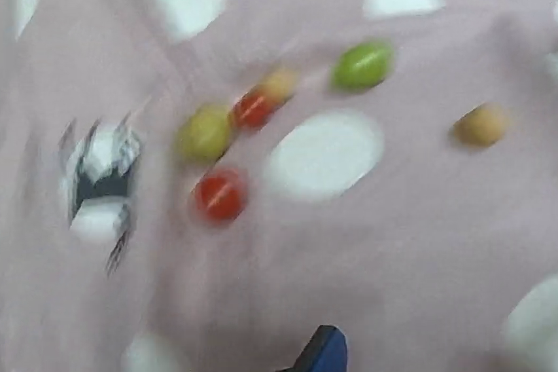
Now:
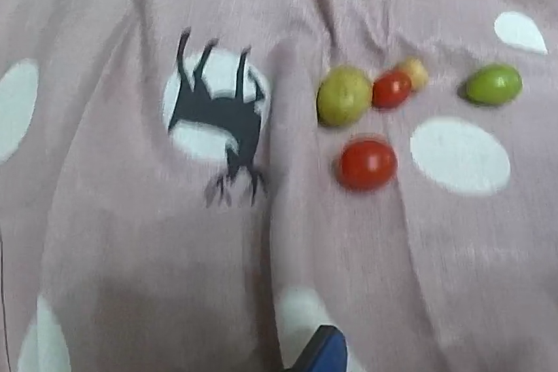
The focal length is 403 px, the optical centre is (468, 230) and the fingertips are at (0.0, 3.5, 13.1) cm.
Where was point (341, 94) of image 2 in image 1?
[194, 135]
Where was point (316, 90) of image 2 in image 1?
[176, 139]
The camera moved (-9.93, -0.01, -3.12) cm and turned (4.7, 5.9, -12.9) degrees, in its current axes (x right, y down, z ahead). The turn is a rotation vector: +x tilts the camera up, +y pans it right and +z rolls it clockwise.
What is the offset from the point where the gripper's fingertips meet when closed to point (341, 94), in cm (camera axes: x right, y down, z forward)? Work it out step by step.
Same point in image 1: (194, 135)
Lens distortion: too large to triangulate
Depth ≈ 22.7 cm
Right of the camera ≈ -7.7 cm
Down from the camera ≈ -8.3 cm
From the fingertips = (right, down, depth) - fingertips = (-7.7, -8.3, 22.7) - (0.0, 3.5, 13.1) = (-7.7, -11.8, 9.6) cm
Between the fingers? no
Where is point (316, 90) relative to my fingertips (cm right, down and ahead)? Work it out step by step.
Same point in image 1: (176, 139)
Lens distortion: too large to triangulate
Depth ≈ 22.1 cm
Right of the camera ≈ -9.1 cm
Down from the camera ≈ -8.5 cm
From the fingertips = (right, down, depth) - fingertips = (-9.1, -8.5, 22.1) - (0.0, 3.5, 13.1) = (-9.1, -12.0, 9.0) cm
Between the fingers? no
